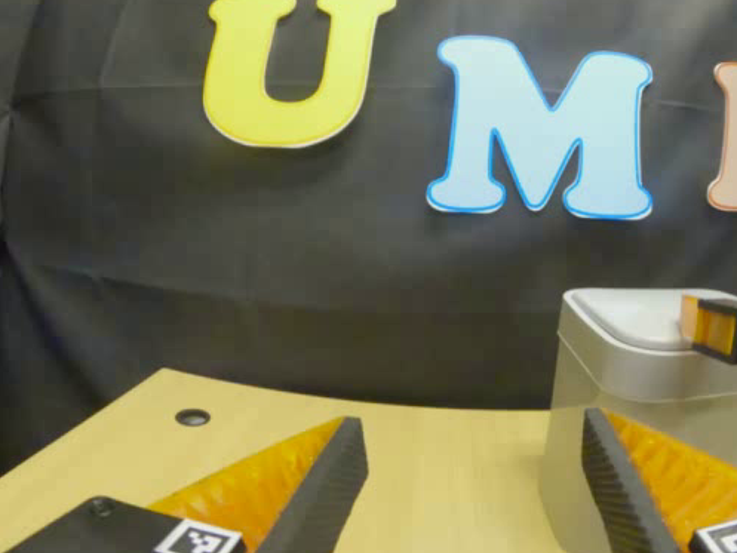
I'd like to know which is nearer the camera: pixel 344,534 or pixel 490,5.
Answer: Pixel 344,534.
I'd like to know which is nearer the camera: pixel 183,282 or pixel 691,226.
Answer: Pixel 691,226.
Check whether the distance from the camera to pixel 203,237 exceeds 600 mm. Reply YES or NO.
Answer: YES.
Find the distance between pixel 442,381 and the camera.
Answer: 849 mm.
